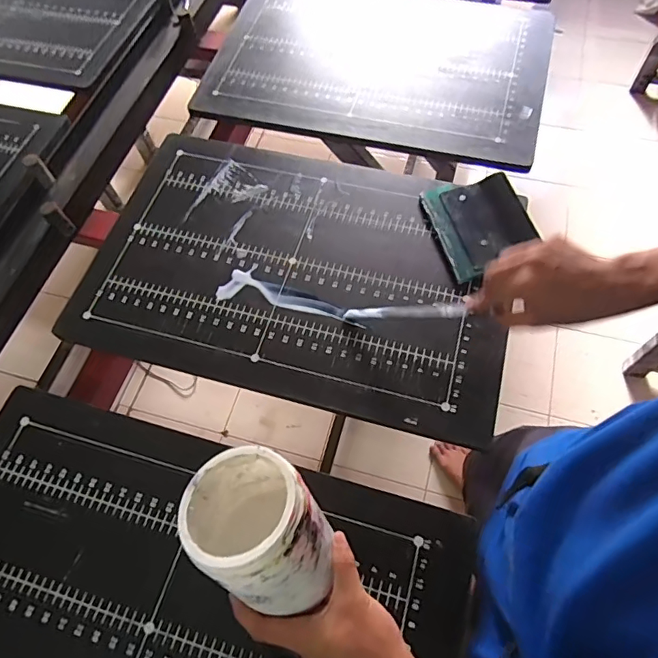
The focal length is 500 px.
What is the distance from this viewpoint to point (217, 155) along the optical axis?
0.839 m

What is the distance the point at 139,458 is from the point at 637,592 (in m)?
0.519

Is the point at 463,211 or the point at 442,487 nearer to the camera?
the point at 463,211

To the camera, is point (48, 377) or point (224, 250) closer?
point (224, 250)

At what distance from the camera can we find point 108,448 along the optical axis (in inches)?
24.12

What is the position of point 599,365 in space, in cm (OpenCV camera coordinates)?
(83.0, 11.3, 152.8)

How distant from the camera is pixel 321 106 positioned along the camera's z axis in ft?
2.928

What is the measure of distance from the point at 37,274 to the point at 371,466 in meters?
1.045

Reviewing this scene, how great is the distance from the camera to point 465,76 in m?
0.916

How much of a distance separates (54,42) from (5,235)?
0.525 meters

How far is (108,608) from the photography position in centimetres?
52.8

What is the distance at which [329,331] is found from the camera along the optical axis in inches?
26.47

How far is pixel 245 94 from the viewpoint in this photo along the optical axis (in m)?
0.924

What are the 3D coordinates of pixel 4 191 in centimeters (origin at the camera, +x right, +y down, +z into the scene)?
(-53.0, -22.5, 81.7)

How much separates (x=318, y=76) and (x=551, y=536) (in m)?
0.848

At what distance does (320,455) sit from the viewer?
58.33 inches

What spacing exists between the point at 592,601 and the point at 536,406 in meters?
1.310

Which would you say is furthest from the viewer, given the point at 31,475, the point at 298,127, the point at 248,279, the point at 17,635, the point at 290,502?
the point at 298,127

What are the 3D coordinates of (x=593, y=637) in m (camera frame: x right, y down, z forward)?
(0.173, 0.202, 0.324)

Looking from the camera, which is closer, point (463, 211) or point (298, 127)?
point (463, 211)

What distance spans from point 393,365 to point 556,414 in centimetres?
112.1

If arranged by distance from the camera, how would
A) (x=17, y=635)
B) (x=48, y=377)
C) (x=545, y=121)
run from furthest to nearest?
(x=545, y=121), (x=48, y=377), (x=17, y=635)

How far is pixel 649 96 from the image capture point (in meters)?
2.250
